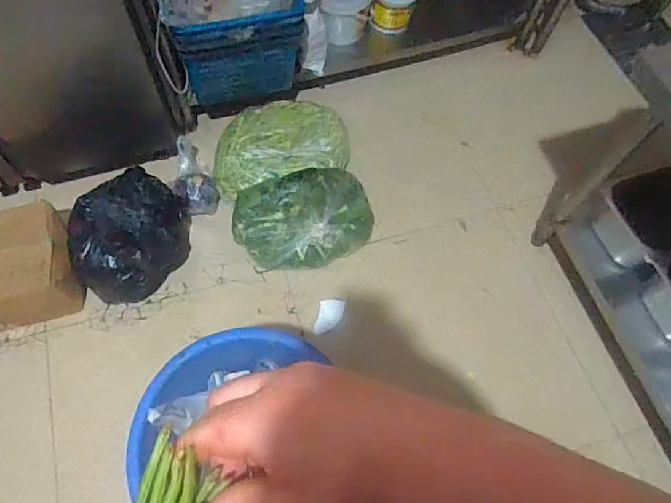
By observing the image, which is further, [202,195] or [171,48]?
[202,195]

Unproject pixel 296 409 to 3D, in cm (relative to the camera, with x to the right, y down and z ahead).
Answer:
(-1.9, 7.4, 22.7)

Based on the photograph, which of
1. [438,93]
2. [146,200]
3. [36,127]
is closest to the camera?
[146,200]

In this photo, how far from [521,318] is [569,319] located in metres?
0.136

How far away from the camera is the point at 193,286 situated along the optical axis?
1.591 meters

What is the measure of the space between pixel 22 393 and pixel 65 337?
204 mm

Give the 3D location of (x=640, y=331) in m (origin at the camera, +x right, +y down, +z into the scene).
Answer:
(0.844, 0.223, 1.424)

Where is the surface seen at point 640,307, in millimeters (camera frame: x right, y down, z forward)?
(840, 156, 1418)

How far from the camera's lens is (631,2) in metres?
2.144

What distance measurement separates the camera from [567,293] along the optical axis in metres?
1.593

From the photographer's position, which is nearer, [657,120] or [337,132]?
[657,120]

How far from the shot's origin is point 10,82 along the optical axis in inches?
56.49

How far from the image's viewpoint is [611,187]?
142.4 cm

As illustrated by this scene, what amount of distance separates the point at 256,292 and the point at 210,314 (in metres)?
0.166

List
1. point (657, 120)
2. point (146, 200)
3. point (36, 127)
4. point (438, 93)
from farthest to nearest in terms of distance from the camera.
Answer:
point (438, 93)
point (36, 127)
point (146, 200)
point (657, 120)

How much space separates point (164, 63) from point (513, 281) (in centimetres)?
133.1

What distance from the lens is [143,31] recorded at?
141.1cm

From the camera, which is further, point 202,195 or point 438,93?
point 438,93

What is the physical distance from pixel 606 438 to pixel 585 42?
138.7cm

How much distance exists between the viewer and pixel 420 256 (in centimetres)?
166.2

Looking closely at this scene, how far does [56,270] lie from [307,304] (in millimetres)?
785

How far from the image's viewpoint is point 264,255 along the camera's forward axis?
5.128 feet

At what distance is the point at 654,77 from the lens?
1.092 meters
